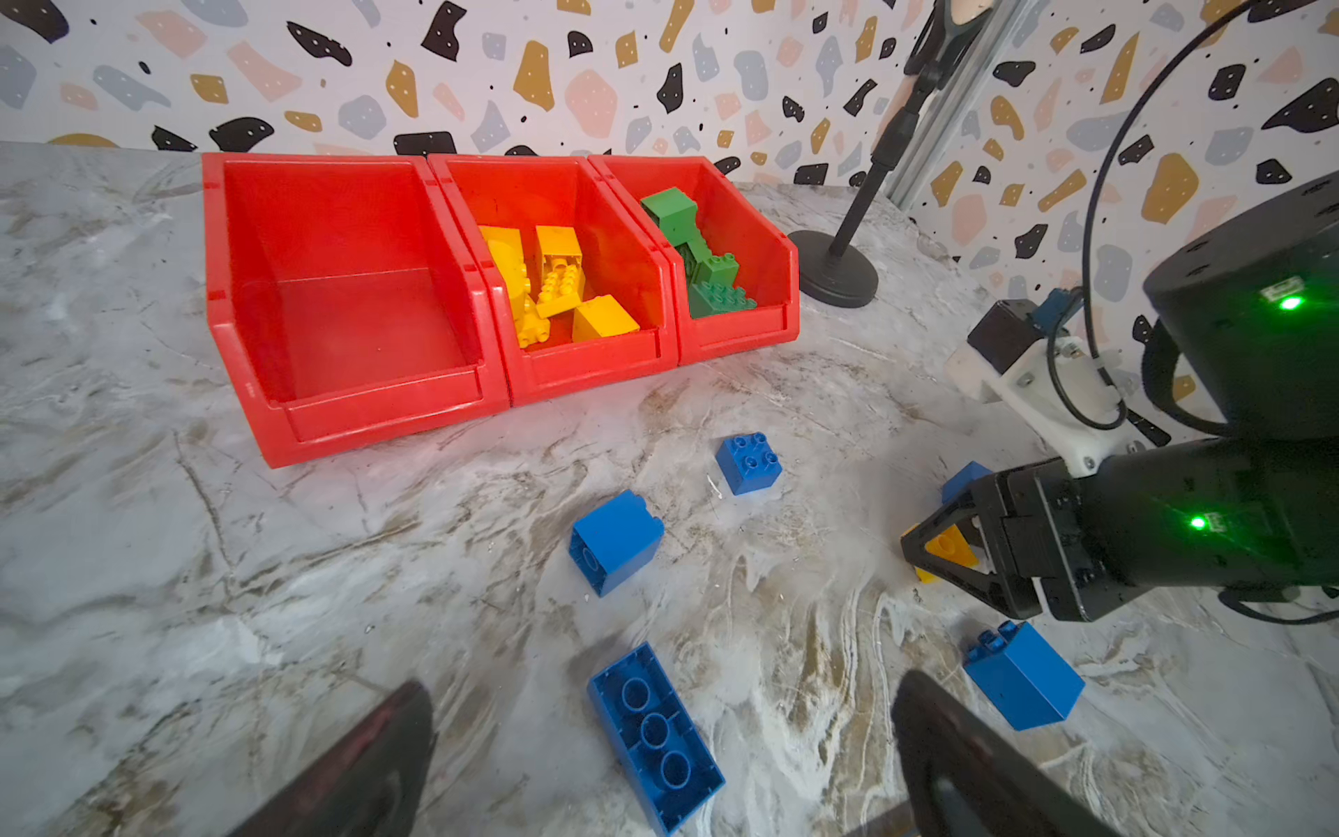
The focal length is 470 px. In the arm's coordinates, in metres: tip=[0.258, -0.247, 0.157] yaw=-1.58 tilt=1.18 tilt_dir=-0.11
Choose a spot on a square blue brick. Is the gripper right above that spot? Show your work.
Square blue brick: pixel (616, 536)
Where the gripper would land: (575, 798)
Gap right in the image ≈ 0.007 m
Gap up in the image ≈ 0.102 m
Image right, in the arm's axes = (cos(yaw), sin(yaw)) = (cos(-1.58), sin(-1.58)) = (-0.009, -1.000)
Image up, in the arm's axes = (-sin(yaw), cos(yaw)) = (1.000, -0.009)
Move = gap right · image right + gap up · image up = 0.007 · (-0.009, -1.000) + 0.102 · (1.000, -0.009) = (0.102, -0.008) m
Goal = tip + move = (0.258, -0.247) + (0.102, -0.008) = (0.360, -0.255) m
Length of the move = √(0.102² + (-0.008)²) = 0.102 m
Lined up (within 0.02 m)? 0.102 ≥ 0.02, so no
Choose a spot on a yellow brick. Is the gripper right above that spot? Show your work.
Yellow brick: pixel (602, 318)
Where the gripper would land: (575, 798)
Gap right in the image ≈ -0.013 m (measured in the arm's xy plane; from this camera angle, the point appears right of the landing spot)
Gap up in the image ≈ 0.259 m
Image right, in the arm's axes = (cos(yaw), sin(yaw)) = (cos(-1.58), sin(-1.58)) = (-0.009, -1.000)
Image up, in the arm's axes = (-sin(yaw), cos(yaw)) = (1.000, -0.009)
Move = gap right · image right + gap up · image up = -0.013 · (-0.009, -1.000) + 0.259 · (1.000, -0.009) = (0.259, 0.011) m
Goal = tip + move = (0.258, -0.247) + (0.259, 0.011) = (0.517, -0.236) m
Length of the move = √(0.259² + 0.011²) = 0.259 m
Lined up (within 0.02 m)? 0.259 ≥ 0.02, so no
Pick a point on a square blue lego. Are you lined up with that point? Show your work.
Square blue lego: pixel (1015, 667)
Where the gripper would land: (575, 798)
Gap right in the image ≈ 0.229 m
Gap up in the image ≈ 0.054 m
Image right, in the arm's axes = (cos(yaw), sin(yaw)) = (cos(-1.58), sin(-1.58)) = (-0.009, -1.000)
Image up, in the arm's axes = (-sin(yaw), cos(yaw)) = (1.000, -0.009)
Move = gap right · image right + gap up · image up = 0.229 · (-0.009, -1.000) + 0.054 · (1.000, -0.009) = (0.052, -0.229) m
Goal = tip + move = (0.258, -0.247) + (0.052, -0.229) = (0.310, -0.476) m
Length of the move = √(0.052² + (-0.229)²) = 0.235 m
Lined up (within 0.02 m)? 0.235 ≥ 0.02, so no
